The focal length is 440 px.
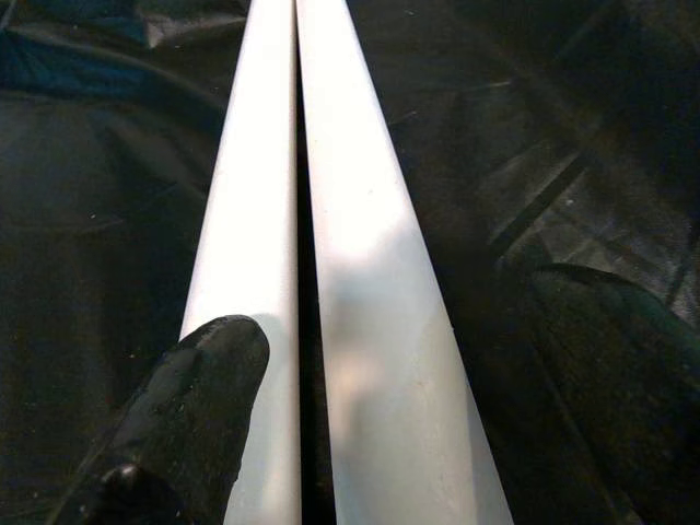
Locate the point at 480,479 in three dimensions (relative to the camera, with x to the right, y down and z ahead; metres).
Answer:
(0.029, 0.050, 0.099)

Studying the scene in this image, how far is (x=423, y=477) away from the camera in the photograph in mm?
100

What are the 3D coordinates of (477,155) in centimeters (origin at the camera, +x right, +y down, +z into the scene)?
(5.4, -4.3, 18.8)

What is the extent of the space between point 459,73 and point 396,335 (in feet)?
0.535

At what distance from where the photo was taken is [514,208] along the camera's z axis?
168mm

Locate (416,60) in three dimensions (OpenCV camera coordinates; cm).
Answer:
(3.5, -10.6, 24.0)

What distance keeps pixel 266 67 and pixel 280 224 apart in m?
0.090

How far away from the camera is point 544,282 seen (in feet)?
0.309

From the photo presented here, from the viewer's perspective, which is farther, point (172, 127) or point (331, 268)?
point (172, 127)

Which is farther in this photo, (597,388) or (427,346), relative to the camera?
(427,346)

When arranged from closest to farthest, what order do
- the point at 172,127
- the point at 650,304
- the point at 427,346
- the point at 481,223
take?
the point at 650,304 → the point at 427,346 → the point at 481,223 → the point at 172,127

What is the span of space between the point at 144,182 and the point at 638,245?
0.203 metres

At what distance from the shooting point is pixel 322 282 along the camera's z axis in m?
0.140

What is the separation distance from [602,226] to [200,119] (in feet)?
0.639

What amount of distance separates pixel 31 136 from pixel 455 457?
10.17 inches

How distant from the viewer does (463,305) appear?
14.8 centimetres

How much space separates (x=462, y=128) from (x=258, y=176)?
96 mm

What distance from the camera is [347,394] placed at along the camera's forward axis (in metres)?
0.115

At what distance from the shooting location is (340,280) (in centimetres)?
13.6

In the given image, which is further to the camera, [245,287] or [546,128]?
[546,128]

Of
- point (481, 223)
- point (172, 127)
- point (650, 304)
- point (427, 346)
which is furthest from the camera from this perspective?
point (172, 127)

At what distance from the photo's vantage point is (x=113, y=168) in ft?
0.700

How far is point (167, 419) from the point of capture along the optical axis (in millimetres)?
62
